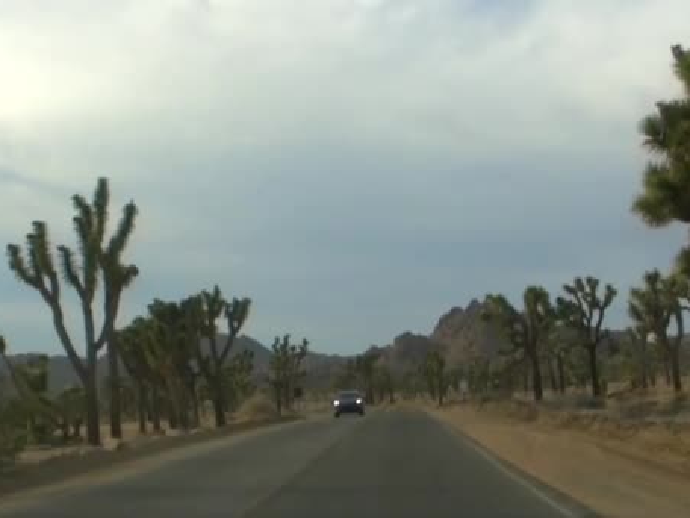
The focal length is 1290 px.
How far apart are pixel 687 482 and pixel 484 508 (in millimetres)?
5516

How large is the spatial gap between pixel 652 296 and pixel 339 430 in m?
23.4

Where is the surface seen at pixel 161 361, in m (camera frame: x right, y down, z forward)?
(-8.71, 4.84, 60.73)

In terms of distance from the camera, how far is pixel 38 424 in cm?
5196

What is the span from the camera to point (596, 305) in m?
64.9

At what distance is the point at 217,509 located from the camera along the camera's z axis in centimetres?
1744

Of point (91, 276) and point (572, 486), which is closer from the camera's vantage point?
point (572, 486)

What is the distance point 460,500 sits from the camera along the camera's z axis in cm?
1837

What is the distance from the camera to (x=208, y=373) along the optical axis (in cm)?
6469

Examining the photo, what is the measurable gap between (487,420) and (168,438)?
19421mm

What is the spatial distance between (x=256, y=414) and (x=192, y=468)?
50.1m

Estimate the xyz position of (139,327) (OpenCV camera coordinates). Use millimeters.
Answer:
(-10104, 3394, 63127)

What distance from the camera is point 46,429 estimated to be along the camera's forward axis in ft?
170

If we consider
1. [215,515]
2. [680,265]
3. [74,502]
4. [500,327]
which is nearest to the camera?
[215,515]

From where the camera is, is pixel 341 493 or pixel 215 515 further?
pixel 341 493

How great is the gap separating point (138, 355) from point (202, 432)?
1525 centimetres

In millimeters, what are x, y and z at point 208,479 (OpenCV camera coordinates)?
(-2546, 4094, 23855)

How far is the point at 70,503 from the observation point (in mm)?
19226

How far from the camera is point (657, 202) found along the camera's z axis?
23449 millimetres

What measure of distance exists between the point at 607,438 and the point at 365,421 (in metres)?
23.7

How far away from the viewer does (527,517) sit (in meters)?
16.0

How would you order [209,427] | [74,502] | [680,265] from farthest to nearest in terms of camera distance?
[209,427] > [680,265] > [74,502]

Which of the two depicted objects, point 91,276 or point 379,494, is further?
point 91,276
